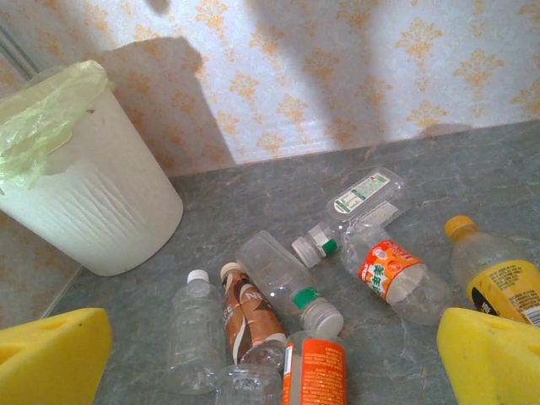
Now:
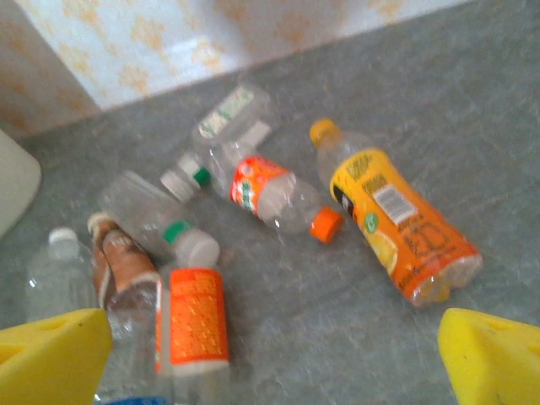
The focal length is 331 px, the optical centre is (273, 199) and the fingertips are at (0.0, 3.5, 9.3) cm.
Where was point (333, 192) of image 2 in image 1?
[471, 294]
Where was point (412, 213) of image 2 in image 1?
out of view
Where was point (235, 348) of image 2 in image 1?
out of view
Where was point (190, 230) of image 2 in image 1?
[318, 300]
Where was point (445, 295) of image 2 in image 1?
out of view
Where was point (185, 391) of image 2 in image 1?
out of view
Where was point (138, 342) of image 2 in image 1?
[263, 396]
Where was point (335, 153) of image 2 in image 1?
[476, 254]
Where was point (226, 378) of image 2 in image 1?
out of view
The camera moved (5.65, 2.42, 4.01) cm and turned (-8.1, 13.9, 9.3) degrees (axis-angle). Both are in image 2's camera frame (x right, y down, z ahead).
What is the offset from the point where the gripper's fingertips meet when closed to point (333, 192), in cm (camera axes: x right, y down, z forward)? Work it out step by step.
Match in image 1: (471, 294)
Lens distortion: small
With the camera's turn undone = (471, 294) rotated by (8.1, -13.9, -9.3) degrees = (379, 215)
Disparity in x = 379 - 333 = 46 px
Pixels from centre = 379 - 273 = 106 px
Depth = (focal length * move right - pixels from centre * move ahead) / disparity = (331 * 5.65 - 106 * 4.01) / 46 = (1870.15 - 425.06) / 46 = 1445.09 / 46 = 31.4 cm
Right of the camera = (x - centre x) * depth / focal length = (333 - 273) * 31.4 / 331 = 5.7 cm
Down from the camera = (y - centre y) * depth / focal length = (192 - 199) * 31.4 / 331 = -0.7 cm
From the fingertips = (right, down, depth) - fingertips = (5.7, -0.7, 31.4) - (0.0, 3.5, 9.3) = (5.7, -4.2, 22.1) cm
Between the fingers? no
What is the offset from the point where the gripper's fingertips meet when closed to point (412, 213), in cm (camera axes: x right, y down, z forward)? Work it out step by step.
Match in image 1: out of view, so can't triangulate
Estimated depth: about 24.5 cm
Right of the camera = (x - centre x) * depth / focal length = (412 - 273) * 24.5 / 331 = 10.3 cm
Down from the camera = (y - centre y) * depth / focal length = (213 - 199) * 24.5 / 331 = 1.0 cm
From the fingertips = (right, down, depth) - fingertips = (10.3, 1.0, 24.5) - (0.0, 3.5, 9.3) = (10.3, -2.5, 15.2) cm
Between the fingers? no
